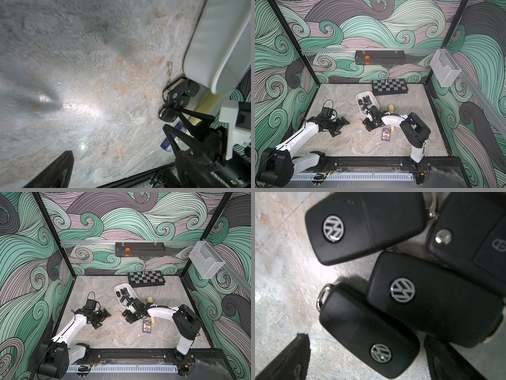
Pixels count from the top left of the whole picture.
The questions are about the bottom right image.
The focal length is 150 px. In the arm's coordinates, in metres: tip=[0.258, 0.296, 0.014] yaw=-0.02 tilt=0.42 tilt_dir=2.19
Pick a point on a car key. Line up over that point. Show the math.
Car key: at (369, 332)
Where the gripper would land: (363, 362)
Offset right in the image ~ 0.005 m
Offset up in the image ~ 0.022 m
Image right, in the arm's axes = (cos(yaw), sin(yaw)) = (cos(-0.02), sin(-0.02)) = (1.000, -0.020)
Image up, in the arm's axes = (-sin(yaw), cos(yaw)) = (0.020, 1.000)
Move = offset right * image right + offset up * image up = 0.005 * (1.000, -0.020) + 0.022 * (0.020, 1.000) = (0.005, 0.022) m
New position = tip + move = (0.258, 0.296) + (0.005, 0.022) = (0.263, 0.318) m
Length of the move = sqrt(0.005**2 + 0.022**2) = 0.023 m
Lined up already (within 0.02 m)? 0.023 >= 0.02, so no
